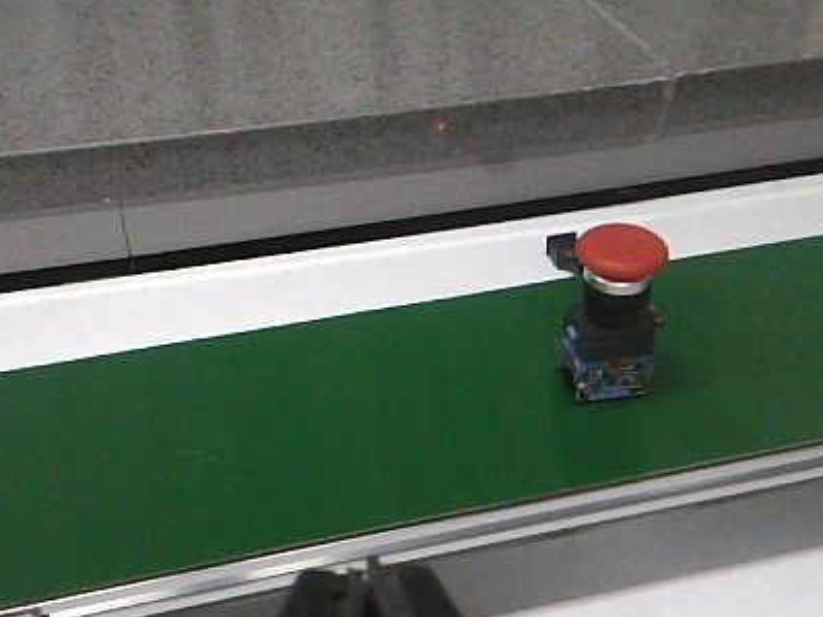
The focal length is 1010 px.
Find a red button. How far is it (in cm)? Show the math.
Pixel: (626, 252)
Edge pixels: (576, 252), (667, 252)
Size in pixels = 667 - 576 = 91 px
Physical size ~ 3.7 cm
Distance from the camera = focal length * physical size / size in pixels = 1010 * 3.7 / 91 = 41.1 cm
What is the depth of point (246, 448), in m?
0.443
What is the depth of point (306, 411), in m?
0.460
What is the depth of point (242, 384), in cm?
47.7
